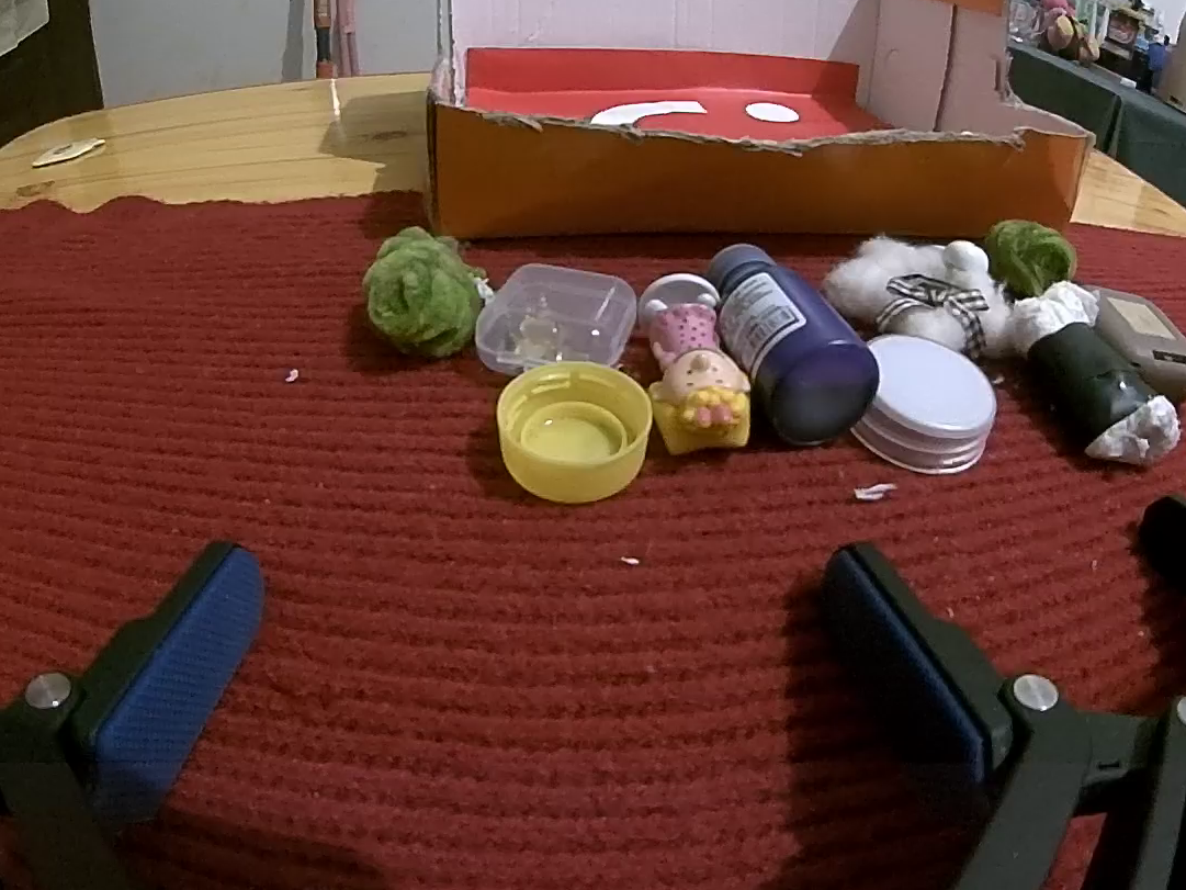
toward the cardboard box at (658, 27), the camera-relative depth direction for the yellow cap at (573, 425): farther
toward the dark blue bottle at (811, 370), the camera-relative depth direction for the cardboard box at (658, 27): closer
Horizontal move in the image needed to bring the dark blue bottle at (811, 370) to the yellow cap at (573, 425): left.
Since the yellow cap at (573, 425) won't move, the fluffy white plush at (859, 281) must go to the left in the image to meet it.
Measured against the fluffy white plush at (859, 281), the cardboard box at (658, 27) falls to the left in the image.
